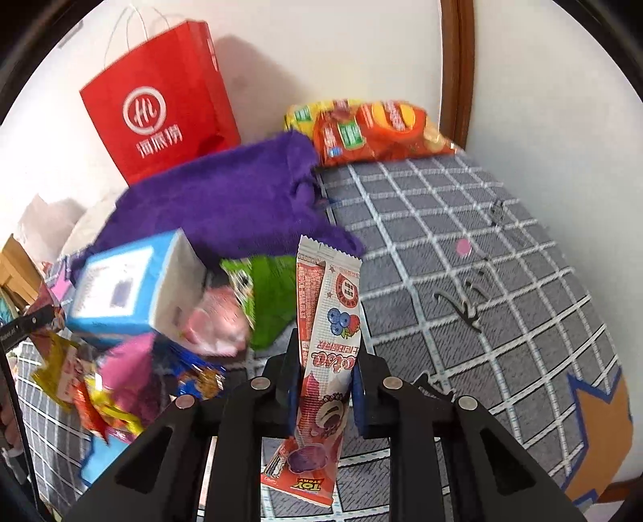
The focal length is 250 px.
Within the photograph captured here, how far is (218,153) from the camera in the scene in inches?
12.73

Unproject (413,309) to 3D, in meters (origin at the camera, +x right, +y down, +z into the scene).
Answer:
(0.065, 0.027, 0.176)

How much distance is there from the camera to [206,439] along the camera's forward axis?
0.063 m

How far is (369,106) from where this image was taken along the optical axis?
0.292 meters

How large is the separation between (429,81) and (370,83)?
142mm

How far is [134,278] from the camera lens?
0.501 ft

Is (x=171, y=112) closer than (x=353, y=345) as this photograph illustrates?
No

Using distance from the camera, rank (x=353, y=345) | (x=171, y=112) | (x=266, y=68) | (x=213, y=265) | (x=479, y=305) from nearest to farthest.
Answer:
(x=353, y=345) → (x=479, y=305) → (x=213, y=265) → (x=171, y=112) → (x=266, y=68)

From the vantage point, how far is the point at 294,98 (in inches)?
15.74

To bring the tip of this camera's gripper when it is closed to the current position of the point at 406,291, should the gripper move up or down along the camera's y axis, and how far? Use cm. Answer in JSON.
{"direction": "up", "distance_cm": 2.2}

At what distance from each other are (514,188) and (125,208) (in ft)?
2.318

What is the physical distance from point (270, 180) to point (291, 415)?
0.290 metres

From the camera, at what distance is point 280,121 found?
43.3cm

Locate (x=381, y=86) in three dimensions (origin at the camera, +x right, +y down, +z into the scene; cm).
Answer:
(11.4, -39.2, 40.0)

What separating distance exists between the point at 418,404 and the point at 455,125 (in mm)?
607

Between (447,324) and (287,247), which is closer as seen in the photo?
(447,324)

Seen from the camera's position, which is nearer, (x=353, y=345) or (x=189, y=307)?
(x=353, y=345)

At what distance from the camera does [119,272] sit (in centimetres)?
15.9

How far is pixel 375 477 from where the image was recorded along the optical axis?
10.9 cm

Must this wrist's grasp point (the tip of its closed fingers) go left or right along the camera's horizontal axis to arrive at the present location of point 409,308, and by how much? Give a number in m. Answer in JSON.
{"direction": "right", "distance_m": 0.061}

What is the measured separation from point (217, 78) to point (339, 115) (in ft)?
0.772

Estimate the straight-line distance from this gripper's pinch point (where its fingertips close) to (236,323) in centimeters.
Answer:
8.2

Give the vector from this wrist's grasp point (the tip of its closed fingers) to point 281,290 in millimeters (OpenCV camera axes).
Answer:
(-29, -26, 23)

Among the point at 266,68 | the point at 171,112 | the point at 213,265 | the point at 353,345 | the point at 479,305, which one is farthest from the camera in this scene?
the point at 266,68

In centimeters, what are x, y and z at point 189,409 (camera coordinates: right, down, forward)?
(-4.4, 4.3, 6.1)

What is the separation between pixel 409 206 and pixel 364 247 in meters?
0.079

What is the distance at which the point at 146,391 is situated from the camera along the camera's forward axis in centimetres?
14.0
